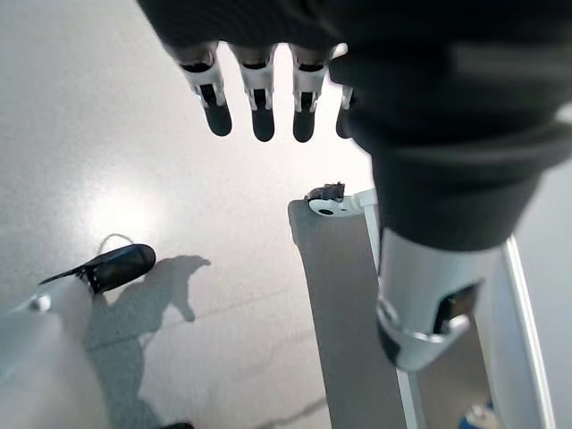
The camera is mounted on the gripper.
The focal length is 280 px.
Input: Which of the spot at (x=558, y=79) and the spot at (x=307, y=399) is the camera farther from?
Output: The spot at (x=307, y=399).
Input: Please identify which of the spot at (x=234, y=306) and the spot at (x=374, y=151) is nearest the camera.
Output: The spot at (x=374, y=151).
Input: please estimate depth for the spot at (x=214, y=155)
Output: 657 mm.
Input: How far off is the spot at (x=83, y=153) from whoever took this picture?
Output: 561 mm.
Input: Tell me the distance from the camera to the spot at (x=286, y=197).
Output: 725 mm.
